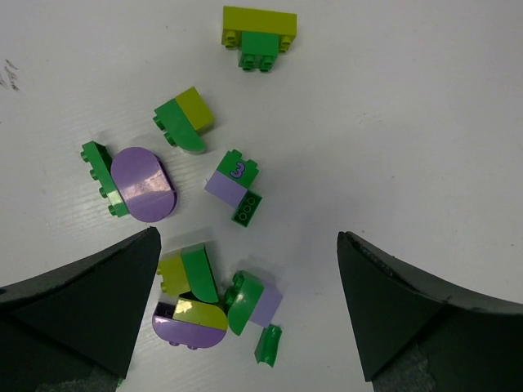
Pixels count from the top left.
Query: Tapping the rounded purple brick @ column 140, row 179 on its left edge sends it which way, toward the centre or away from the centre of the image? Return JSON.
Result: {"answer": "toward the centre"}
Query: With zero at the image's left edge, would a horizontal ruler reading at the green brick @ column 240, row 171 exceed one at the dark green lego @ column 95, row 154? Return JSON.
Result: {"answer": "yes"}
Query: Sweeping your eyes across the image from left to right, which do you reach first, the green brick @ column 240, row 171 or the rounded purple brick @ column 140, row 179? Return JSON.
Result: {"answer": "the rounded purple brick"}
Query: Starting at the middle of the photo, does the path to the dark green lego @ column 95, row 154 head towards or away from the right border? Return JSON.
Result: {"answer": "away from"}
